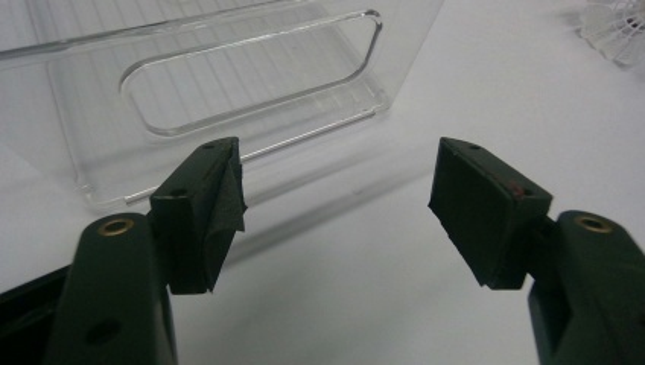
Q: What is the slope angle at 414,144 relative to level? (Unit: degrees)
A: 0
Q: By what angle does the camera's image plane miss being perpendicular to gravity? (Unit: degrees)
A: 27
